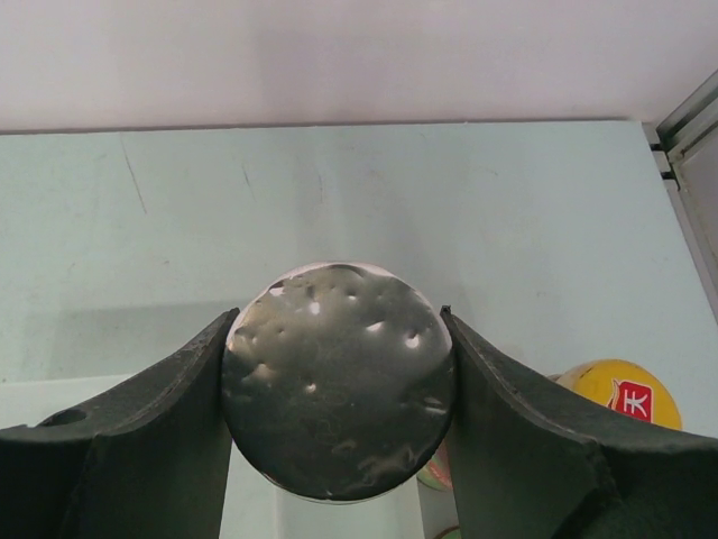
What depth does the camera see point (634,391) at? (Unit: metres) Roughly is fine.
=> 0.13 m
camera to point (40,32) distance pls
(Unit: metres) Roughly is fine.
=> 0.29 m
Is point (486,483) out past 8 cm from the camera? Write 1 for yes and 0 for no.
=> 1
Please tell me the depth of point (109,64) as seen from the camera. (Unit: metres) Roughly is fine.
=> 0.32 m
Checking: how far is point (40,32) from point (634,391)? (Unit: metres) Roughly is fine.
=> 0.36 m
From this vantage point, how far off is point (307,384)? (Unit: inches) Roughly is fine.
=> 4 in
